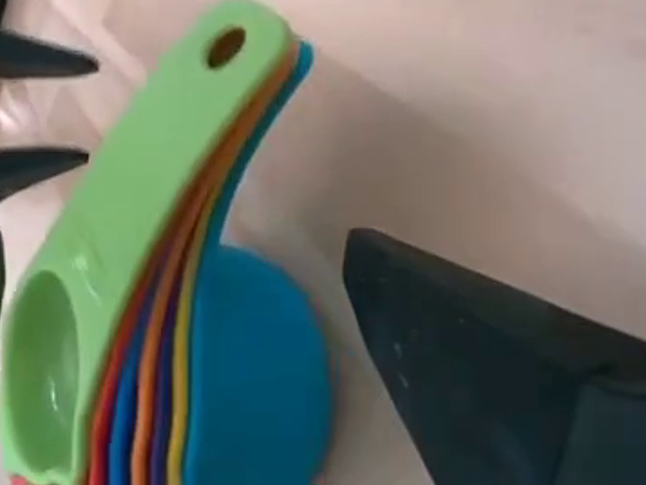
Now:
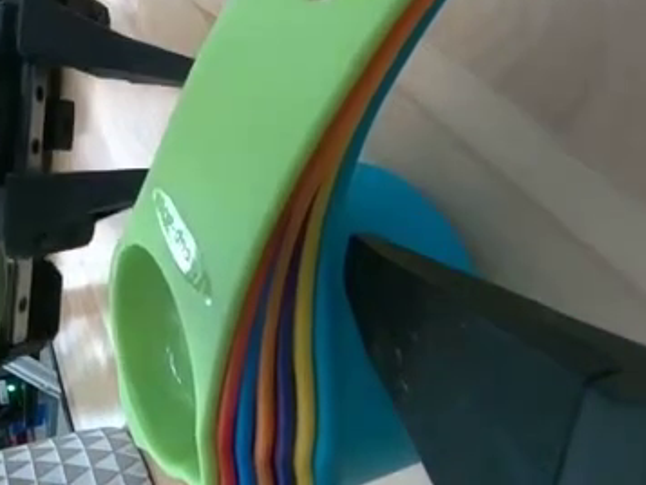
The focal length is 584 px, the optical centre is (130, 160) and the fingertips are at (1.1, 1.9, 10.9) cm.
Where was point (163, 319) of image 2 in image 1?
[54, 349]
